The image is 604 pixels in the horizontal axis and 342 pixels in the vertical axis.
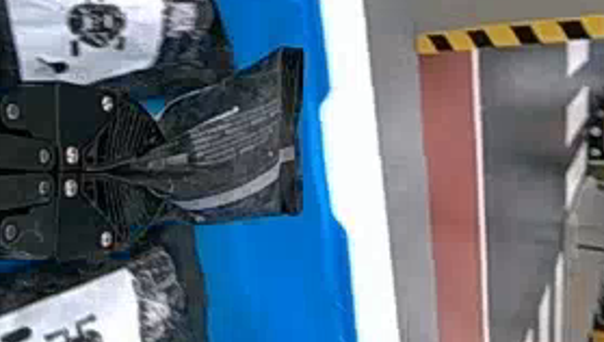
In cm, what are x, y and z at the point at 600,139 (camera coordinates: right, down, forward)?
(507.7, -53.5, 779.9)

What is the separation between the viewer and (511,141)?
3.885 metres

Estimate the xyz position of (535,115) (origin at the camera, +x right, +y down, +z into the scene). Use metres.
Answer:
(2.289, -0.542, 4.521)

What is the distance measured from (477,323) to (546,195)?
242.0cm

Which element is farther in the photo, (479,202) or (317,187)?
(479,202)

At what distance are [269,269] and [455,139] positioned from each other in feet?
9.147

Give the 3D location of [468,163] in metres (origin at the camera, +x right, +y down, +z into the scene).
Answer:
(1.119, -0.051, 3.119)

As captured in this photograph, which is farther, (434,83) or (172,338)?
(434,83)

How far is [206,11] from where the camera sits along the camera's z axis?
0.250 meters

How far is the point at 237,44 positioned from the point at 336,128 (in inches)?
6.52

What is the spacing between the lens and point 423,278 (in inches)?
99.35

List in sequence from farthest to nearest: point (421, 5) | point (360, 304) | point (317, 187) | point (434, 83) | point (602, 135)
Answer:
point (602, 135)
point (434, 83)
point (421, 5)
point (360, 304)
point (317, 187)

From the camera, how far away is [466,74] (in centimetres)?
301.7

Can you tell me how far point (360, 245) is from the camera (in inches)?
18.45

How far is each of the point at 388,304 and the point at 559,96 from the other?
19.254 feet

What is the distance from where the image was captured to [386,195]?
2.141m

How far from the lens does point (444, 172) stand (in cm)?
280.8

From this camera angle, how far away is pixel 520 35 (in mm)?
1983

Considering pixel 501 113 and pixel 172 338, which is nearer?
pixel 172 338

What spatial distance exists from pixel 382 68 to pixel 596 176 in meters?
7.277

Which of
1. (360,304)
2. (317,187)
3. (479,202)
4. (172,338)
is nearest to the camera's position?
(172,338)

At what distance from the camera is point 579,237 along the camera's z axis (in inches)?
278.14

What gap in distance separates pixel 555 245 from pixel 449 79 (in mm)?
3904
